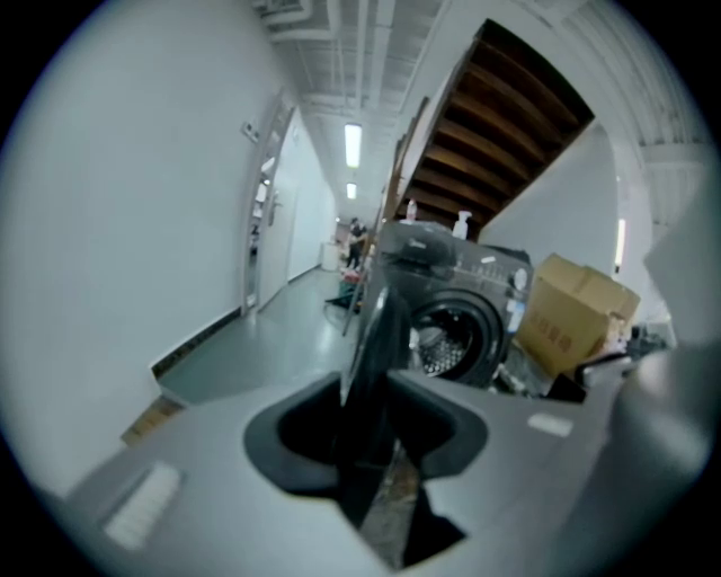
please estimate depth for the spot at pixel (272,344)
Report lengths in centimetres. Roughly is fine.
Estimated at 111 cm.
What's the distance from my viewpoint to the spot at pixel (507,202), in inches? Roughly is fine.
It's 59 in away.
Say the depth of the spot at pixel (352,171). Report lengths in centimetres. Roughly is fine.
It's about 318 cm away.
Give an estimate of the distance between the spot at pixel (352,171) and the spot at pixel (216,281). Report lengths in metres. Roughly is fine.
About 3.40 m apart.
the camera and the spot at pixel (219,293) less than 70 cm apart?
no
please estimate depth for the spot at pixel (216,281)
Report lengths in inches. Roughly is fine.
Its depth is about 38 in.
